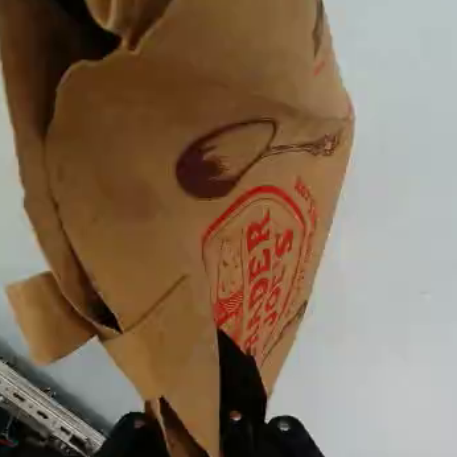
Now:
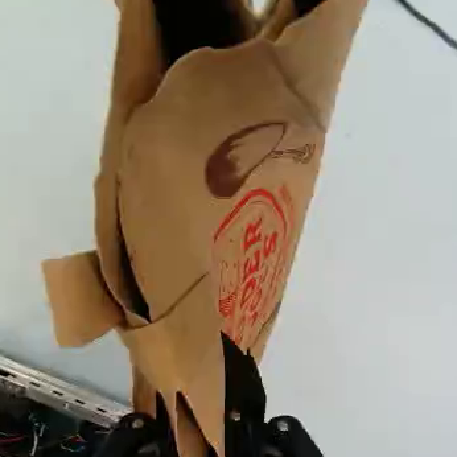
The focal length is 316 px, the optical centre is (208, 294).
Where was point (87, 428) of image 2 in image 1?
[20, 430]
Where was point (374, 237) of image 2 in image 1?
out of view
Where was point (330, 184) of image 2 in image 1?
[438, 230]
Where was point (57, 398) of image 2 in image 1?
out of view
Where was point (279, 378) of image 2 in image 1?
hidden
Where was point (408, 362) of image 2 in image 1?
out of view
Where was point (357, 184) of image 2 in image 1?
out of view
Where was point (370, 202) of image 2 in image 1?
out of view
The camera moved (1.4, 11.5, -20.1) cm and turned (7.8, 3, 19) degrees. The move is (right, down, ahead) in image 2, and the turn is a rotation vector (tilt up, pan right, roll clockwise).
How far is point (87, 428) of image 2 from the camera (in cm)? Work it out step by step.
In image 1: (20, 430)
Lens distortion: small
With the camera's turn undone = (20, 430) rotated by (-7.8, -3, -19) degrees = (49, 555)
Disparity in y = 555 - 428 = 127 px
Pixels from centre = 555 - 294 = 261 px
Depth = (focal length * move down - pixels from centre * move ahead) / disparity = (316 * 11.5 - 261 * (-20.1)) / 127 = (3634 - (-5246.1)) / 127 = 8880.1 / 127 = 69.9 cm
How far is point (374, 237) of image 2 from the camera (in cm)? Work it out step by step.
In image 1: out of view, so can't triangulate
Depth by eye ~ 79.0 cm
